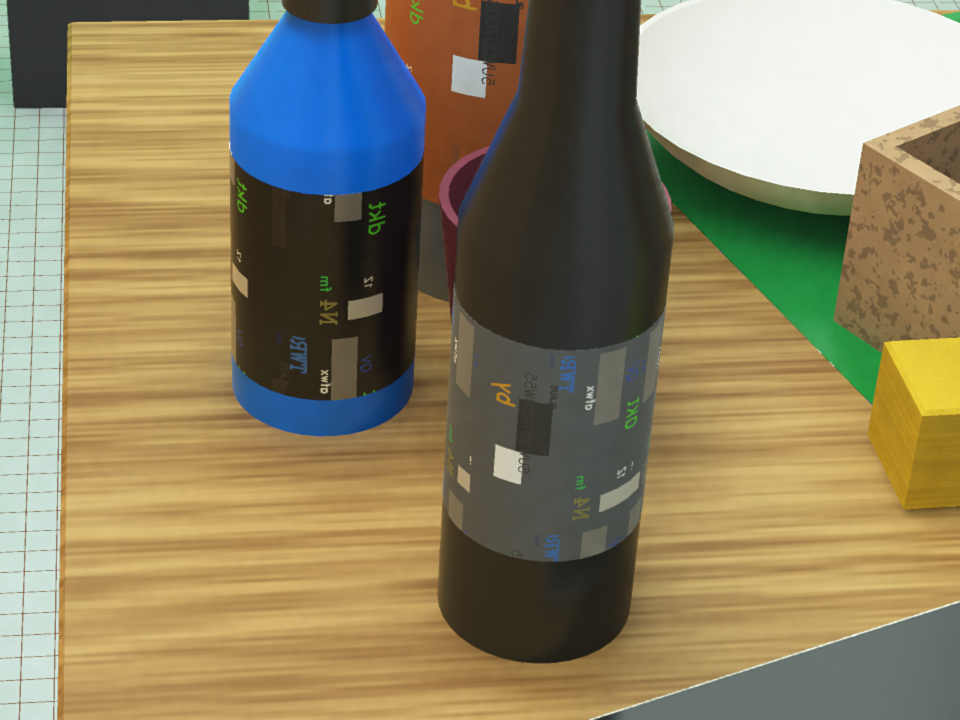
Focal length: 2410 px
The z-distance from the camera to the bowl at (791, 89) is 101.2 cm.
The z-distance from the camera to point (648, 0) is 304.2 cm.
The z-distance from the camera to point (844, 683) is 71.0 cm.
The z-distance from the camera to point (503, 287) is 65.1 cm.
The z-distance from the camera to point (657, 100) is 97.5 cm.
